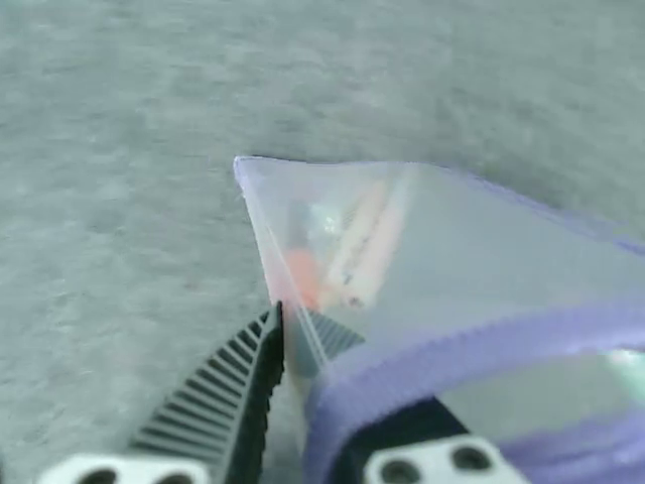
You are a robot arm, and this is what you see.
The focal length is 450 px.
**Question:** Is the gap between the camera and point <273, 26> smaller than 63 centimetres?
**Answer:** Yep

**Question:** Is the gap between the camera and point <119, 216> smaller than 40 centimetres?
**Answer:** Yep

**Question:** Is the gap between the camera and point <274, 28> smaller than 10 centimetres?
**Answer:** Nope

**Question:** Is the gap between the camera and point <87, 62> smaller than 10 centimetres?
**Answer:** Nope

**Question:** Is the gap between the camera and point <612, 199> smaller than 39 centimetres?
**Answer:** Yep

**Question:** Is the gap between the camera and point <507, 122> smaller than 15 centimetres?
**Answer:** Nope

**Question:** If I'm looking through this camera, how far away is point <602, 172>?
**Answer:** 30.5 centimetres

